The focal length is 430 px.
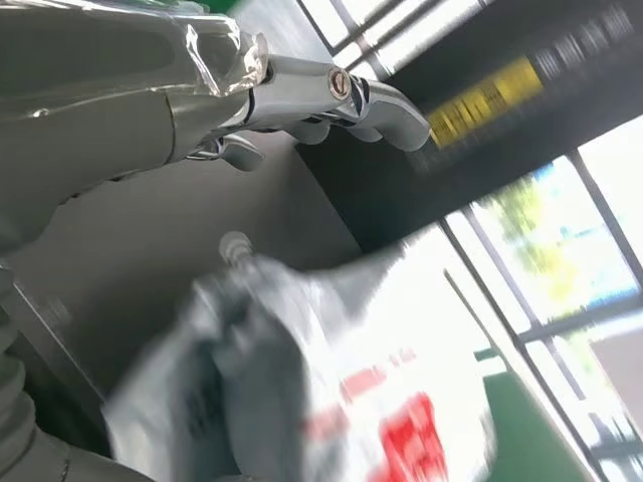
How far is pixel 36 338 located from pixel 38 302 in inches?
0.67

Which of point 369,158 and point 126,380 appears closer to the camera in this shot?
point 126,380

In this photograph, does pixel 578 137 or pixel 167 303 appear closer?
pixel 167 303

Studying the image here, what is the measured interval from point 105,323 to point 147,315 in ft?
0.08

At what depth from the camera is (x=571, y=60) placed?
1.078 ft

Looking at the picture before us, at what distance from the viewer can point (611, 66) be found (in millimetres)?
320

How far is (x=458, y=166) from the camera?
391 millimetres

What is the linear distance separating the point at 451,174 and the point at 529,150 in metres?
0.07

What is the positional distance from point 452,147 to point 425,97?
4.9 centimetres

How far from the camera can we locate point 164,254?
25.6 centimetres

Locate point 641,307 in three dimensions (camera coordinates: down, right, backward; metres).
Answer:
(0.386, 1.848, -2.496)

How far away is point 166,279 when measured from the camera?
0.25 metres

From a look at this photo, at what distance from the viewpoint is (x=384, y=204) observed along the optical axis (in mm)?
427

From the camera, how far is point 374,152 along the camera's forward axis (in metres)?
0.41

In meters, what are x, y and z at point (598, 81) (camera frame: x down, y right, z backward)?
(-0.120, 0.208, -0.326)

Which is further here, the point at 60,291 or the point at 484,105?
the point at 484,105

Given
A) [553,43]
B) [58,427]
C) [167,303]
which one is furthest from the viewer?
[553,43]

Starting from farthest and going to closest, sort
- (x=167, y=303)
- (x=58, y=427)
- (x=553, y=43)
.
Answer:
(x=553, y=43) → (x=167, y=303) → (x=58, y=427)

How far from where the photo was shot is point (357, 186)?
43.1 centimetres

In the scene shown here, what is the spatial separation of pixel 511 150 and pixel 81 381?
1.155ft

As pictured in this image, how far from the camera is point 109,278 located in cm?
22.1

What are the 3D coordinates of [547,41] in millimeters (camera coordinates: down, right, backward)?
(-152, 172, -330)

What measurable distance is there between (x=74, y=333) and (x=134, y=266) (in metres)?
0.05
